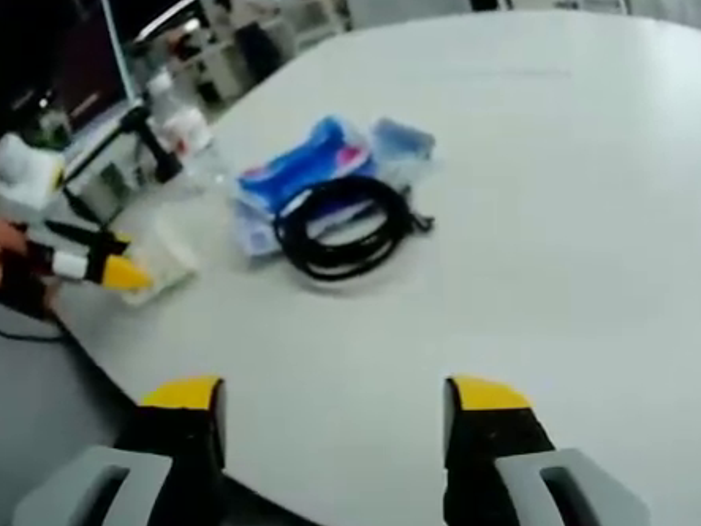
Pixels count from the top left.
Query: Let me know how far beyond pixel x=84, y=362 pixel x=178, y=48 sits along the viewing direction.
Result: 3.24 m.
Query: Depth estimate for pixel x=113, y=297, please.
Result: 0.34 m.
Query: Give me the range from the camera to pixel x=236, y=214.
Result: 0.31 m.
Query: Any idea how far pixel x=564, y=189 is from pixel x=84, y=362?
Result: 0.51 m.
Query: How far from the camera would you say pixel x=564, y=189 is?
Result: 0.24 m.
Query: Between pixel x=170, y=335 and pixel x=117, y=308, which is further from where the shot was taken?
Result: Pixel x=117, y=308.
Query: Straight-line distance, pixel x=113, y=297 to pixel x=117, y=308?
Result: 0.03 m.
